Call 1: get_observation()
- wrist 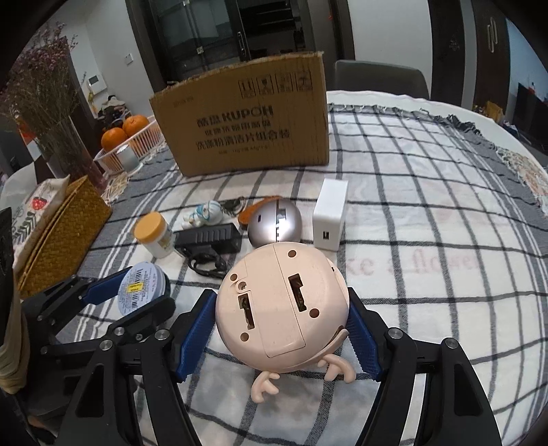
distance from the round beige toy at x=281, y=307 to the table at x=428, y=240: 172mm.
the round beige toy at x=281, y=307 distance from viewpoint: 88mm.
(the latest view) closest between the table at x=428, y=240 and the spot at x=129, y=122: The table at x=428, y=240.
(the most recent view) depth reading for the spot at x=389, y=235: 185mm.
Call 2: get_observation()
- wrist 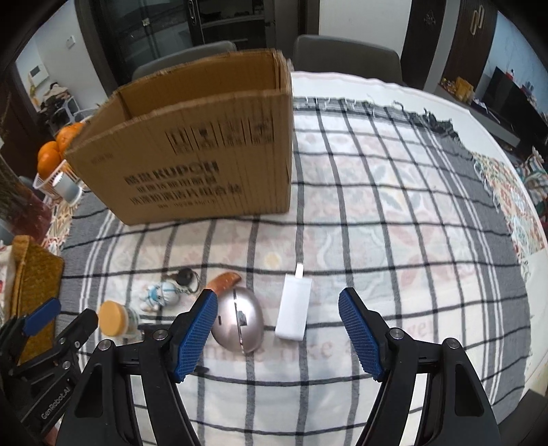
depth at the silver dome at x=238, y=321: 167mm.
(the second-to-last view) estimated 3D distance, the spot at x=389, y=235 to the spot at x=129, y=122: 616mm.
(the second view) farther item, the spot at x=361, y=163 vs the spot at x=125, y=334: The spot at x=361, y=163.
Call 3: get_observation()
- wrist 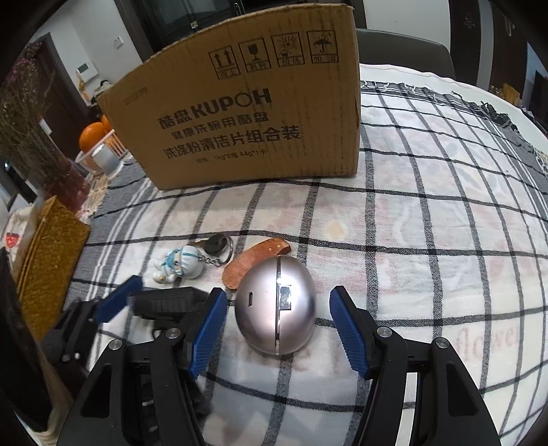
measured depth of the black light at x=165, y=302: 129mm.
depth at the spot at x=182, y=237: 192mm.
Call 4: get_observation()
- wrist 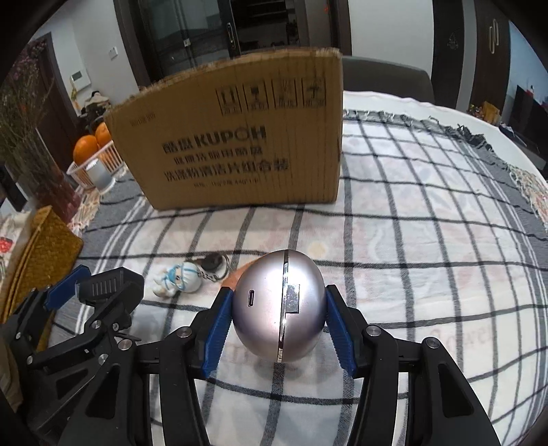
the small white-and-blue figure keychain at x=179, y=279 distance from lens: 161mm.
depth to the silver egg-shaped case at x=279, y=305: 94mm.
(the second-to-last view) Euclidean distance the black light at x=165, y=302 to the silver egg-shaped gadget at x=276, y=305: 81mm.
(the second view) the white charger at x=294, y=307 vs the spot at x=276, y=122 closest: The spot at x=276, y=122.
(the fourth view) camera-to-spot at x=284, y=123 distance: 147mm.
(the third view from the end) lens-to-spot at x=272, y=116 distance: 126mm.
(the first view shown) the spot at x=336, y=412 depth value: 102mm.
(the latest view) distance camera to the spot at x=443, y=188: 214mm.
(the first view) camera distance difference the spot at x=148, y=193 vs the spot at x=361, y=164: 55mm.
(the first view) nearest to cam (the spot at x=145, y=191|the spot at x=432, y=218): The spot at x=432, y=218.
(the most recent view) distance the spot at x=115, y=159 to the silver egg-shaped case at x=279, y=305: 513mm.
